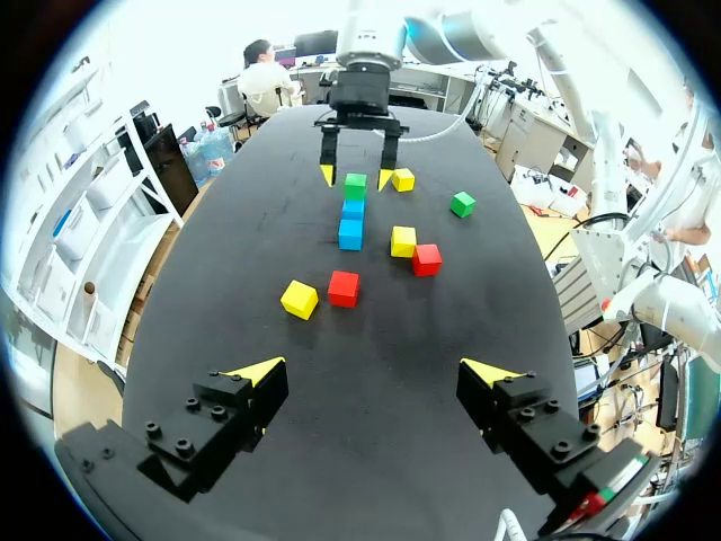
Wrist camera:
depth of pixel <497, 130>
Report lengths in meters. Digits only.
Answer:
1.97
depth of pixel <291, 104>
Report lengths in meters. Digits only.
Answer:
1.67
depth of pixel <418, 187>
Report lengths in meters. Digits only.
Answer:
0.42
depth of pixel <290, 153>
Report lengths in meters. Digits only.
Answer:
0.48
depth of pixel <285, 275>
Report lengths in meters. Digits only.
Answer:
0.30
